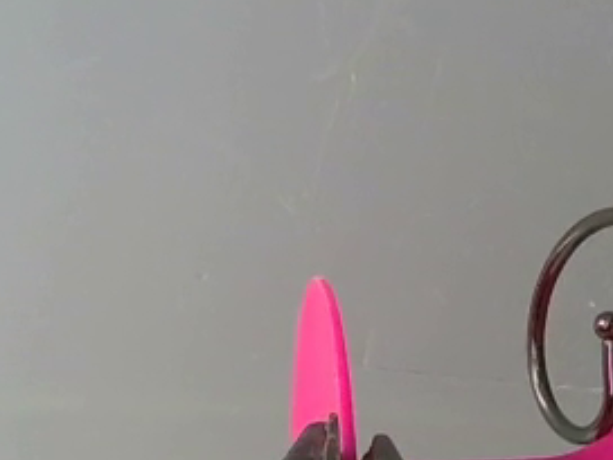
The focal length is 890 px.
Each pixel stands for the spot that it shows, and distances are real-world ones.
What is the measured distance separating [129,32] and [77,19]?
0.077 feet

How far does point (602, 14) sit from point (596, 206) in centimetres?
11.0

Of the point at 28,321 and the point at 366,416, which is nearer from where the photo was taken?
the point at 28,321

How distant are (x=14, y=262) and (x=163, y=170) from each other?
89 mm

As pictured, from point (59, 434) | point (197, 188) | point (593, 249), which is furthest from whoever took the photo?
point (593, 249)

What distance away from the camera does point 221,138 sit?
0.461m

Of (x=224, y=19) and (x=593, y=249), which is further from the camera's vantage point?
(x=593, y=249)

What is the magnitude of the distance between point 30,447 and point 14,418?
0.069 feet

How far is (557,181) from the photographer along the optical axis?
1.679ft

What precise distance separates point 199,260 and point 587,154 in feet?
0.752

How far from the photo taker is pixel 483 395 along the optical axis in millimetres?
556

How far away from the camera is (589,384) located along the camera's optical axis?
0.572m

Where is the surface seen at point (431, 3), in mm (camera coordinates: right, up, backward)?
(64, 113, -460)

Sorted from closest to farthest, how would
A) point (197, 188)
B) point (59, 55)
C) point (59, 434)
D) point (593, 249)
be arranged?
1. point (59, 55)
2. point (197, 188)
3. point (59, 434)
4. point (593, 249)

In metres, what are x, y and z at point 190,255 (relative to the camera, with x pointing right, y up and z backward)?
(-0.061, -0.015, -0.479)

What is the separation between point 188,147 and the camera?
0.459 metres

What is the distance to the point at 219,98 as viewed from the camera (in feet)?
1.487

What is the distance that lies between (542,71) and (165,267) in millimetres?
229

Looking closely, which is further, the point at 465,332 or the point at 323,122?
the point at 465,332

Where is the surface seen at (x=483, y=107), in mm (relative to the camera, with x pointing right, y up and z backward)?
(96, 66, -486)

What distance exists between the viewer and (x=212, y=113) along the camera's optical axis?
456 mm

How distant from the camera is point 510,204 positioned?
51.1 centimetres

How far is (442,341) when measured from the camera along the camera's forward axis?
53.5 centimetres
